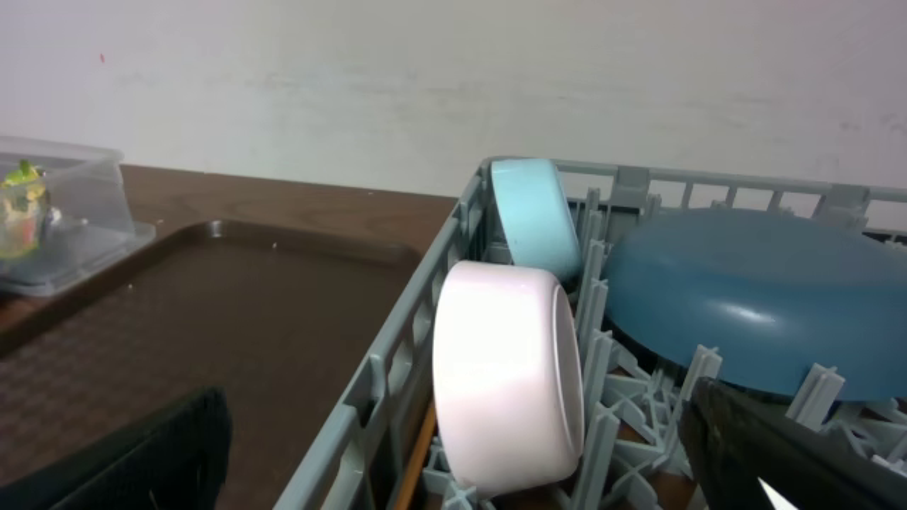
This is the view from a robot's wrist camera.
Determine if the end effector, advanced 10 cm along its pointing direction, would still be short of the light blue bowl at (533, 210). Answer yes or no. yes
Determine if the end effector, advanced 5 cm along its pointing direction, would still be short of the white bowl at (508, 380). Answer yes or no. yes
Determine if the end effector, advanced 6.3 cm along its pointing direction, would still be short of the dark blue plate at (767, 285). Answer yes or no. yes
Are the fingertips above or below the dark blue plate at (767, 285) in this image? below
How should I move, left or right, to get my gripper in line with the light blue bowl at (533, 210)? right
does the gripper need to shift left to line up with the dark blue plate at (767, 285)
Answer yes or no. no
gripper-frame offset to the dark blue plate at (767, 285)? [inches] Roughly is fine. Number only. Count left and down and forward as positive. [-7, 2, 6]
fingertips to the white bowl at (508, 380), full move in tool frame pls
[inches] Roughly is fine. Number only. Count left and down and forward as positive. [-1, 2, 3]
